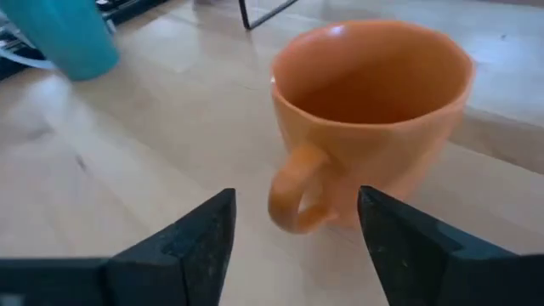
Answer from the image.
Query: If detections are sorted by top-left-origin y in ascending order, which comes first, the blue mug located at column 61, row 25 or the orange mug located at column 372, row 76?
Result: The blue mug
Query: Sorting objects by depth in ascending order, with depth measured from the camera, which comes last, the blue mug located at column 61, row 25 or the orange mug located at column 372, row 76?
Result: The blue mug
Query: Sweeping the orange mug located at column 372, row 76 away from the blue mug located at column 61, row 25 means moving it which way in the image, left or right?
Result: Right
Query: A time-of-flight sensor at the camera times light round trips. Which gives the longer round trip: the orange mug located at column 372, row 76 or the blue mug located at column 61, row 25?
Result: The blue mug
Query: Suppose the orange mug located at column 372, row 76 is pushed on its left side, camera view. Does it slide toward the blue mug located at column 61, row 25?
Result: No
